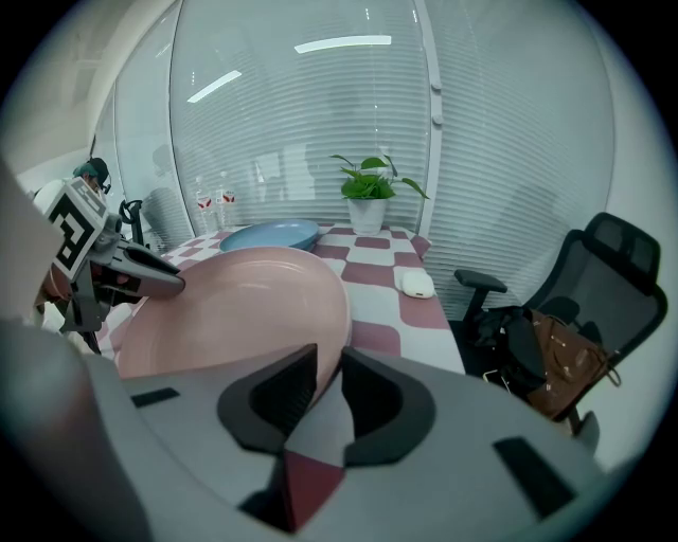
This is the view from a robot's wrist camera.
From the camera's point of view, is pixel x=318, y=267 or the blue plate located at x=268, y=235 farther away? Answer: the blue plate located at x=268, y=235
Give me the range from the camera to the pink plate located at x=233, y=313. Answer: Roughly 17.8 centimeters from the viewpoint.
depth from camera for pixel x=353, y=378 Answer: The depth is 8.1 centimeters.
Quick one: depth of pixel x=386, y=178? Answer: That's 41.8 centimeters.
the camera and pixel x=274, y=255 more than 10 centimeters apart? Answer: yes
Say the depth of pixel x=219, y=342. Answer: Its depth is about 15.0 centimeters.
